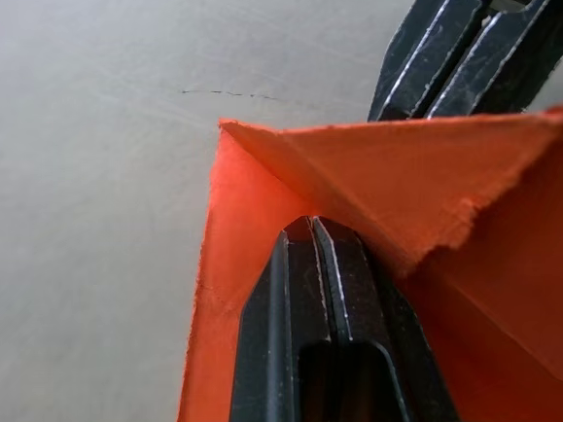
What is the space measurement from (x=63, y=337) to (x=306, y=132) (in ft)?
0.25

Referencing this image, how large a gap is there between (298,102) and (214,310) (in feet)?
0.24

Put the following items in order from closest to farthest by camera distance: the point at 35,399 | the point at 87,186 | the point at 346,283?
1. the point at 346,283
2. the point at 35,399
3. the point at 87,186

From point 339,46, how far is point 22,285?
0.13 metres

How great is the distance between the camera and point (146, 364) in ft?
0.29

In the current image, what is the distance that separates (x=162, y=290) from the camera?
97 millimetres

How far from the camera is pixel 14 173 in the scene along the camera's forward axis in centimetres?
11.3

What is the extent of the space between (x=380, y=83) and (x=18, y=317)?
0.10 m

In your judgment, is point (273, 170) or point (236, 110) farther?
point (236, 110)

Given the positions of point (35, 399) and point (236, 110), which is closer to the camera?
point (35, 399)

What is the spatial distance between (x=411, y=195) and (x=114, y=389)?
77mm

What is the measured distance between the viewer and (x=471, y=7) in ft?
0.24

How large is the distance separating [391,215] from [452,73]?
0.099ft

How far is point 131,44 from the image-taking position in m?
0.14

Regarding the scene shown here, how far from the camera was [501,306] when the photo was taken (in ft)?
0.26

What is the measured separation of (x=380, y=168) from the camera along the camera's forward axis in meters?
0.07

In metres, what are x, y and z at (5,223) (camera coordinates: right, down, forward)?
(-0.077, 0.003, 0.106)

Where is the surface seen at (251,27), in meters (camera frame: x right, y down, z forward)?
(-0.011, -0.069, 0.143)

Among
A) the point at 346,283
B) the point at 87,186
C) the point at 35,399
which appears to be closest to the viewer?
the point at 346,283

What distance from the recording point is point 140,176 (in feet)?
0.37

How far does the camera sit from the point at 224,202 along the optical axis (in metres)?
0.10

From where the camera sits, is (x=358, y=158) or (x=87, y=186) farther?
(x=87, y=186)

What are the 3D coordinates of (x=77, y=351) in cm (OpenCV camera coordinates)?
(-4.9, 3.4, 9.1)
